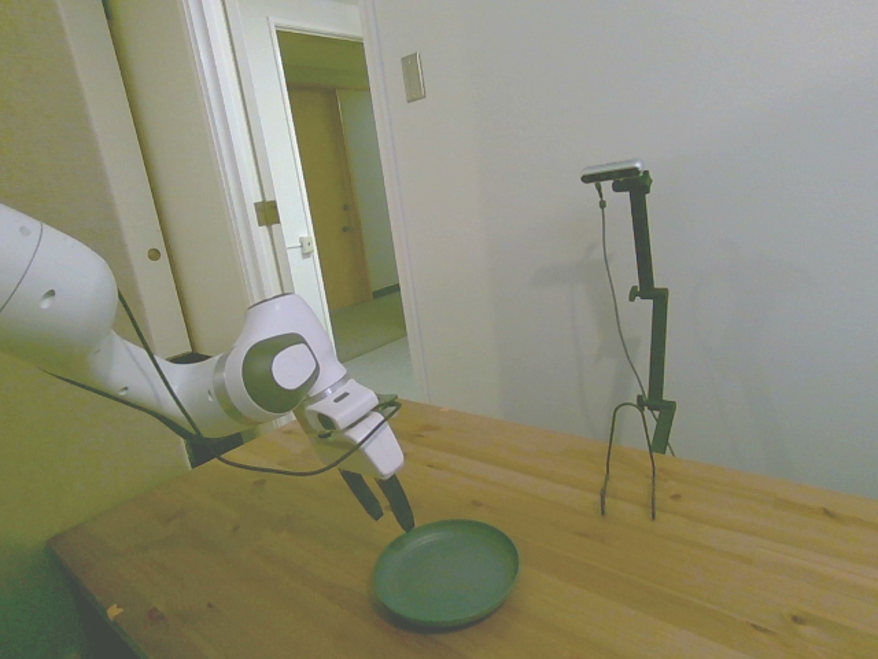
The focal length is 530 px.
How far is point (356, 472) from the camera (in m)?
0.773
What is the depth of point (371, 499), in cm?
78.2
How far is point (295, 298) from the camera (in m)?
0.678
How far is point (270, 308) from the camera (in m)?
0.649
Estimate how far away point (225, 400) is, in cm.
58.7
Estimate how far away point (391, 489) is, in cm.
69.4
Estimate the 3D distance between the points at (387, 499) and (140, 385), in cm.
32.5
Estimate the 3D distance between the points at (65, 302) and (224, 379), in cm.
18.9
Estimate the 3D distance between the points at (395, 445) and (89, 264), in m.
0.375
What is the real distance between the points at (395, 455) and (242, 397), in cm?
19.5
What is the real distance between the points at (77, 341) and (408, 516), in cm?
44.5
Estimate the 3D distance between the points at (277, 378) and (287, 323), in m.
0.088
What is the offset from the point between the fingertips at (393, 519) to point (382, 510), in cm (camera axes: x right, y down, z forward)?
-1.9, -0.1, 3.6
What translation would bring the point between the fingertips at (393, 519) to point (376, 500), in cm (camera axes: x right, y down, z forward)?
-2.7, -1.7, 3.2
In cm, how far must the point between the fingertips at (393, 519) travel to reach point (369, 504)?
4.6
